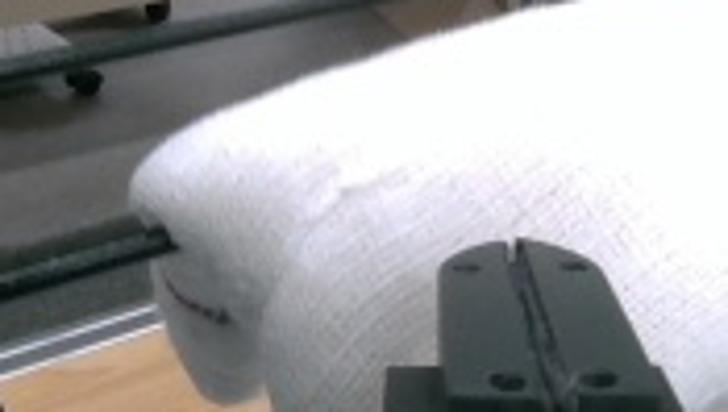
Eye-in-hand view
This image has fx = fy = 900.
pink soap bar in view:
N
